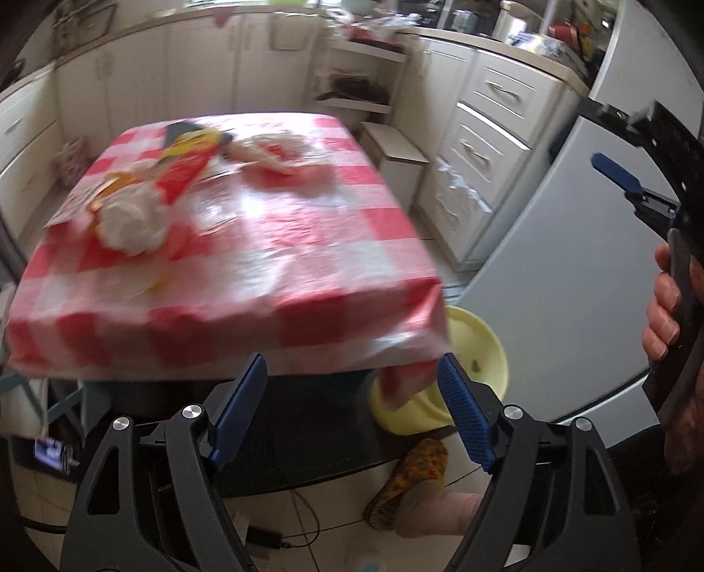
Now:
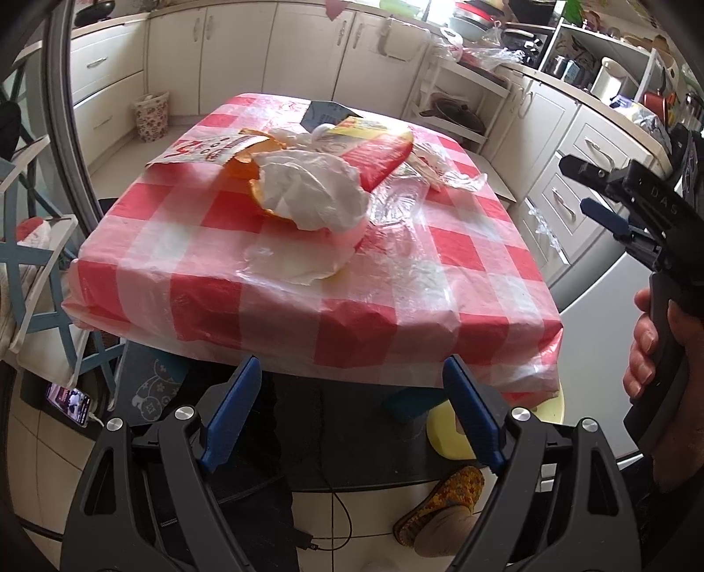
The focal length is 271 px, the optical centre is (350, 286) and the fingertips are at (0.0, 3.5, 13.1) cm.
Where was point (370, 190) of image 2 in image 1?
[172, 204]
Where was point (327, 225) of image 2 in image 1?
[145, 247]
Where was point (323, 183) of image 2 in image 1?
[140, 210]
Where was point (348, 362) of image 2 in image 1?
[187, 362]
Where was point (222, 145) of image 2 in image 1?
[85, 196]
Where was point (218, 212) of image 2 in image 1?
[89, 256]
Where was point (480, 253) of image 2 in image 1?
[324, 226]
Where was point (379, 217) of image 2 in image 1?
[211, 221]
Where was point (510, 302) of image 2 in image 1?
[353, 270]
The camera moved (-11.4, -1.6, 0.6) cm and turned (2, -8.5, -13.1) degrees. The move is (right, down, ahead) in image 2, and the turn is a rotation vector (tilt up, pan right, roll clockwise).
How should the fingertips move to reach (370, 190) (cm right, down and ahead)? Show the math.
Same point in image 1: (172, 204)
Lens distortion: too large to triangulate
Estimated depth ~ 19.3 cm
Right of the camera ~ 1.5 cm
Down from the camera ~ -7.1 cm
Offset = (right, down, depth) - fingertips = (1.5, -7.1, 19.3) - (0.0, 3.5, 13.1) = (1.5, -10.6, 6.2) cm
Between the fingers? no
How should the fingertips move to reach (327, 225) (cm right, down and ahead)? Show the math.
Same point in image 1: (145, 247)
Lens distortion: too large to triangulate
Estimated depth ~ 19.4 cm
Right of the camera = (x - centre x) * depth / focal length = (327 - 350) * 19.4 / 271 = -1.6 cm
Down from the camera = (y - centre y) * depth / focal length = (225 - 286) * 19.4 / 271 = -4.4 cm
Offset = (right, down, depth) - fingertips = (-1.6, -4.4, 19.4) - (0.0, 3.5, 13.1) = (-1.6, -7.9, 6.3) cm
Between the fingers? no
